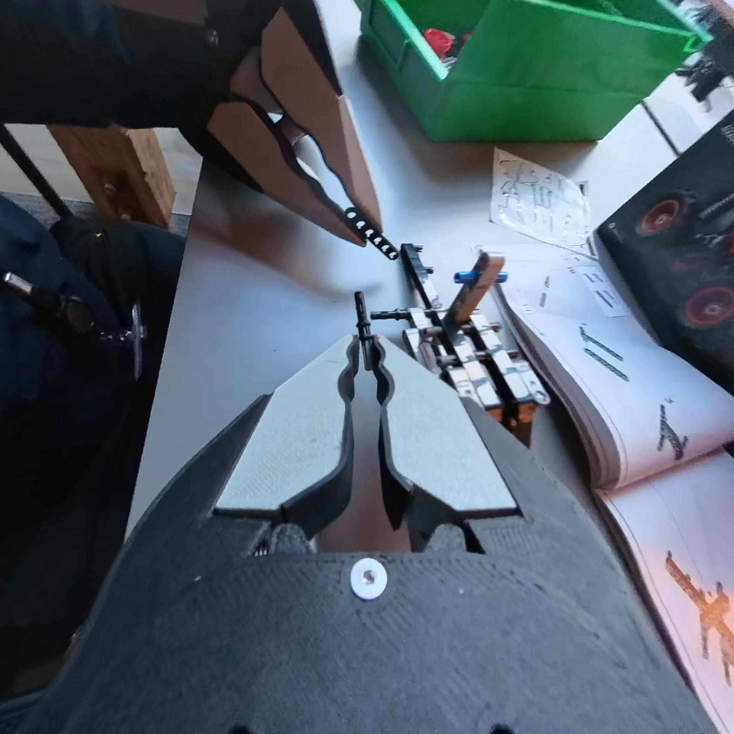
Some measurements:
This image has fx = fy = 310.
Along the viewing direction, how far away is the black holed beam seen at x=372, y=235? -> Approximately 7.3in.
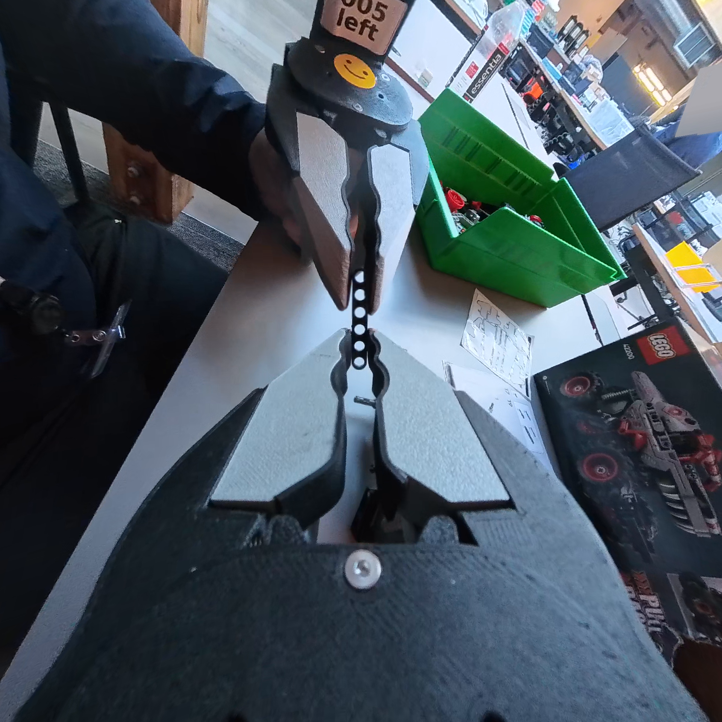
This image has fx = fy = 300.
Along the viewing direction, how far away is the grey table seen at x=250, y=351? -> Approximately 8.0in.
